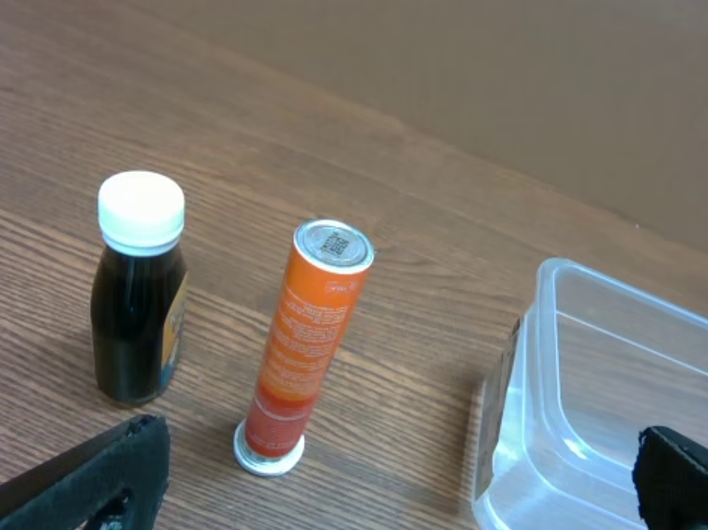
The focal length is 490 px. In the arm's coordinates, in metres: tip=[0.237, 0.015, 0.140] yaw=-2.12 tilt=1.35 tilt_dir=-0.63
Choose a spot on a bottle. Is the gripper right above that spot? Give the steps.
Bottle: at (139, 291)
Spot straight below the gripper: below the picture
Offset right in the picture ≈ -0.082 m
Offset up in the picture ≈ 0.089 m
Picture right, in the arm's axes = (cos(yaw), sin(yaw)) = (cos(-2.12), sin(-2.12)) = (-0.522, -0.853)
Picture up, in the arm's axes = (-sin(yaw), cos(yaw)) = (0.853, -0.522)
Move = offset right * picture right + offset up * picture up = -0.082 * (-0.522, -0.853) + 0.089 * (0.853, -0.522) = (0.119, 0.023) m
Target = tip + move = (0.237, 0.015) + (0.119, 0.023) = (0.356, 0.038) m
Distance to move = sqrt(0.119^2 + 0.023^2) = 0.121 m
Lined up (within 0.02 m)? 0.121 >= 0.02, so no
